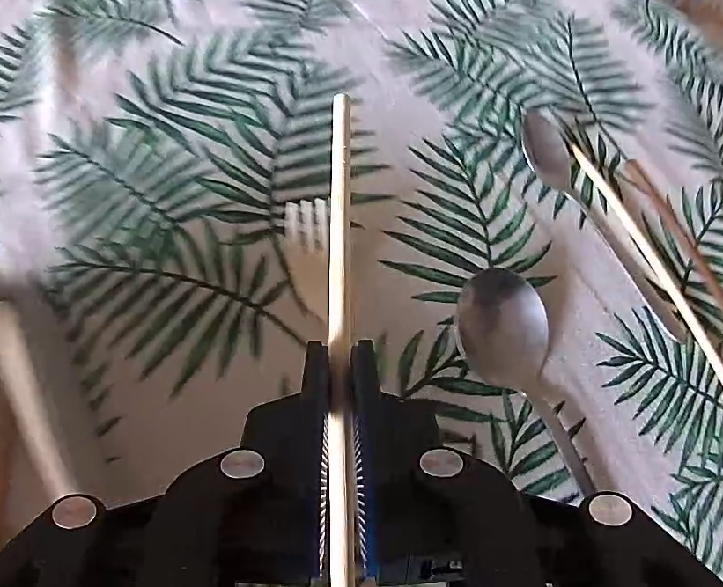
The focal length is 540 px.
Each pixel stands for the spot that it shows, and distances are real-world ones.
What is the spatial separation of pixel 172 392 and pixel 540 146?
220 millimetres

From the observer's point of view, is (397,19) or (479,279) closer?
(479,279)

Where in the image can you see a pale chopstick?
[339, 223]

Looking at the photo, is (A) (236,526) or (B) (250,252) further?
(B) (250,252)

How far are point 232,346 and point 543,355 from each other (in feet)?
0.431

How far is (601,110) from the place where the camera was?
0.302 metres

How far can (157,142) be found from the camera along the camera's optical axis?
255mm

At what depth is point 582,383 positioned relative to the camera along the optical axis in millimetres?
223

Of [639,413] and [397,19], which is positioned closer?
[639,413]

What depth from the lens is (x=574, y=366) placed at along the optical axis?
22.6 cm

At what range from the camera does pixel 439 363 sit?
0.727 feet

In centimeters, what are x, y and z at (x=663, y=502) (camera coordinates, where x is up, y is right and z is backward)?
(-9.6, 13.2, -20.0)

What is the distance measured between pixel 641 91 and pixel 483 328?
228 millimetres

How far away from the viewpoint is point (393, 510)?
79 mm

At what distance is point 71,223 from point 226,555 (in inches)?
8.33

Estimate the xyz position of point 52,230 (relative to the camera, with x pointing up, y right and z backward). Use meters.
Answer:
(0.027, -0.147, -0.227)

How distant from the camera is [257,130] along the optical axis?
265 millimetres

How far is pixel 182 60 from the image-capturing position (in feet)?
0.932
